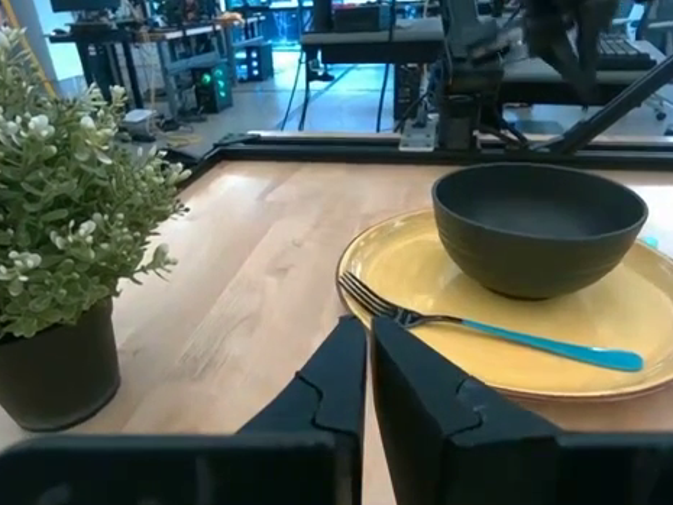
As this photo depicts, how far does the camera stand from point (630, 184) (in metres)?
0.569

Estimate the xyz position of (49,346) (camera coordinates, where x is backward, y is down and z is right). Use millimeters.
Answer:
(-236, 49, -148)

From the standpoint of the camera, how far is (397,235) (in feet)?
1.438

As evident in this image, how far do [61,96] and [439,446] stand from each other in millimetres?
235

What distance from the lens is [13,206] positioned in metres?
0.189

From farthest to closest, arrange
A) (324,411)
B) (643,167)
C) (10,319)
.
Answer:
(643,167)
(10,319)
(324,411)

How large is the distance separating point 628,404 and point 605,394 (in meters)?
0.028

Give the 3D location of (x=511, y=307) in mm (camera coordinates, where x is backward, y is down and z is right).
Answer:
(-351, 41, 130)

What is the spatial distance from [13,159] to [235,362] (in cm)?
18.5

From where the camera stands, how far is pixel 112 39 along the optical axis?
3727mm

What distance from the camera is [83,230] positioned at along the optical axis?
0.194 metres

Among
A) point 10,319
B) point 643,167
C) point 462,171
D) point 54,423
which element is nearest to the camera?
point 10,319

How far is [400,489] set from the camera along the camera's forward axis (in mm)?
80

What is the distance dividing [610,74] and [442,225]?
74.8 centimetres

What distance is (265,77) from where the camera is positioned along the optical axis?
196.22 inches

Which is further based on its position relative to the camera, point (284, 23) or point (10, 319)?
point (284, 23)

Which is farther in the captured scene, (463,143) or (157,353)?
(463,143)

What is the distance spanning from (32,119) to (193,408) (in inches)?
7.10

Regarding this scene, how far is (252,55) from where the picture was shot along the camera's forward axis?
15.916 feet

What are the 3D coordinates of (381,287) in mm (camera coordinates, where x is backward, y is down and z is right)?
(-378, 28, 36)

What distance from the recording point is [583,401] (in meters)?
0.258

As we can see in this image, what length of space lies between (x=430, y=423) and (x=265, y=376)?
257 mm

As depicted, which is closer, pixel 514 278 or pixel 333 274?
pixel 514 278
